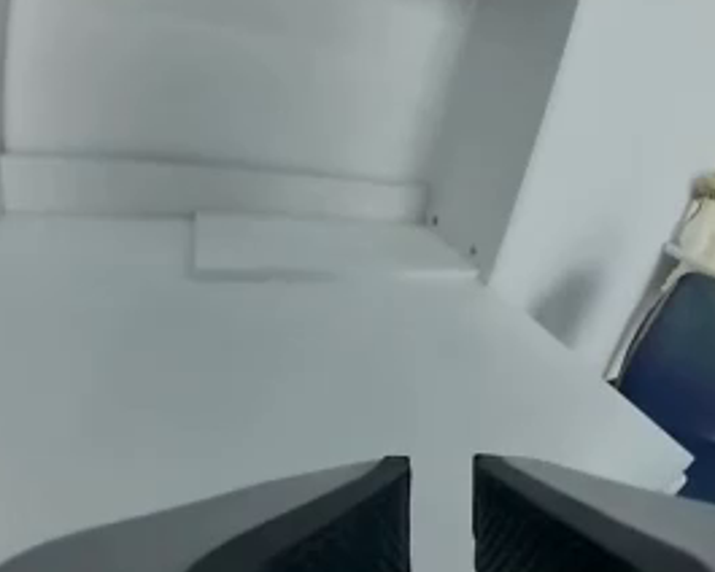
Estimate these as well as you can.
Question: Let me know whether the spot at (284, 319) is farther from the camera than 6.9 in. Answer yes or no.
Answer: yes

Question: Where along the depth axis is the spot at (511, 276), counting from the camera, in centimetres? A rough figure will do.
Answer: Seen from the camera, the spot at (511, 276) lies at a depth of 96 cm.

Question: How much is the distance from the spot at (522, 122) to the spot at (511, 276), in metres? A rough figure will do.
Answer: The spot at (511, 276) lies at a distance from the spot at (522, 122) of about 0.52 m.

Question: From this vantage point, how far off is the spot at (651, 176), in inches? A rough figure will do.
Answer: The spot at (651, 176) lies at roughly 39 in from the camera.

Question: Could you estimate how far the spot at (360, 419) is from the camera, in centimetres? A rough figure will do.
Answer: From where the picture was taken, the spot at (360, 419) is about 33 cm away.

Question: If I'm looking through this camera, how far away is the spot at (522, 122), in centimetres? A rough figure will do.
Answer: The distance from the camera to the spot at (522, 122) is 51 cm.

